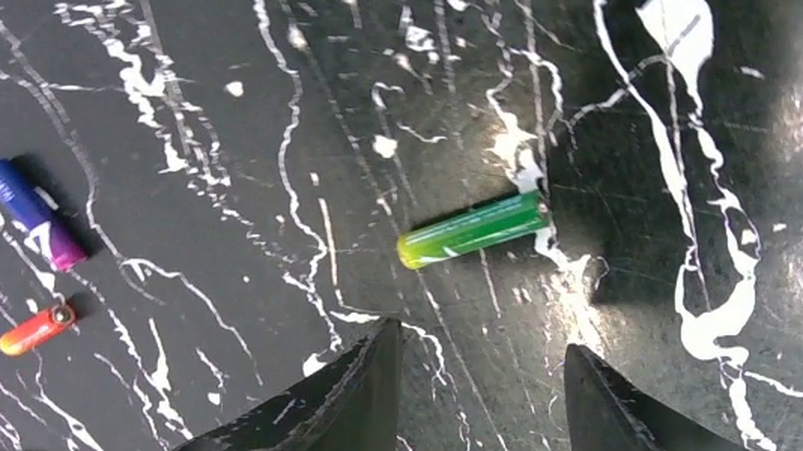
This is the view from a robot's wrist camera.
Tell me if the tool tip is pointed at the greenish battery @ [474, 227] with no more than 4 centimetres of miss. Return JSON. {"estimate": true}
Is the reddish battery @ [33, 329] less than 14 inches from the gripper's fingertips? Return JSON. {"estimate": true}
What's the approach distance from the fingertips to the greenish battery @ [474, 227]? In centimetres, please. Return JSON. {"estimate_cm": 3.2}
